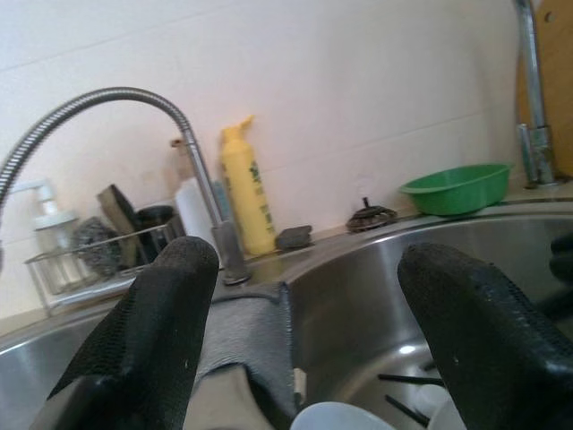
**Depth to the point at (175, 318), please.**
Roughly 6.9 cm from the viewpoint.

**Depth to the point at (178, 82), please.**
Roughly 51.9 cm from the viewpoint.

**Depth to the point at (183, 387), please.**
Roughly 7.5 cm from the viewpoint.

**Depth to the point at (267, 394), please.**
Roughly 28.7 cm from the viewpoint.

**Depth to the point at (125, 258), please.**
Roughly 49.6 cm from the viewpoint.

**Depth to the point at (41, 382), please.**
Roughly 44.5 cm from the viewpoint.

